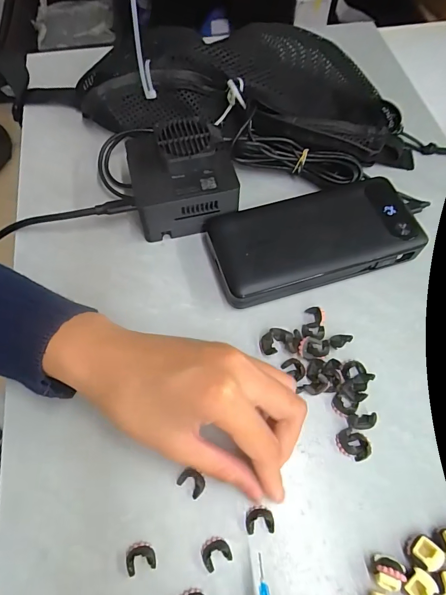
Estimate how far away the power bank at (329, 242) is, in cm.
29.8
